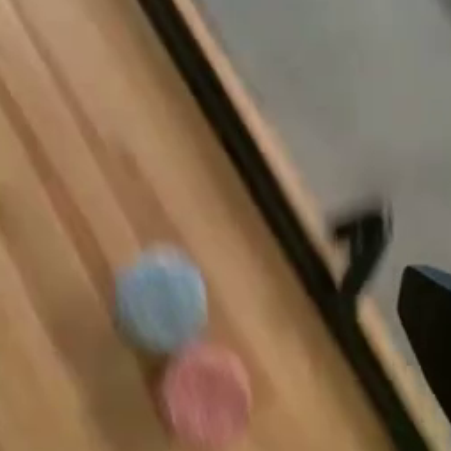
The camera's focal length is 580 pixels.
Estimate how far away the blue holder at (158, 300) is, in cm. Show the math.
Physical size ≈ 6.1 cm
Opposite edges: (116, 299), (206, 299)
Size in the image = 206 − 116 = 90 px
Distance from the camera = focal length × physical size / size in the image = 580 × 6.1 / 90 = 39.3 cm
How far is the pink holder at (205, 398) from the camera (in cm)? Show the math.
Physical size ≈ 6.0 cm
Opposite edges: (161, 380), (249, 409)
Size in the image = √((249 − 161)² + (409 − 380)²) = 93 px
Distance from the camera = focal length × physical size / size in the image = 580 × 6.0 / 93 = 37.4 cm
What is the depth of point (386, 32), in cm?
161.9
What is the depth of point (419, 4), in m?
1.672
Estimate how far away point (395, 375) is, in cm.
43.4
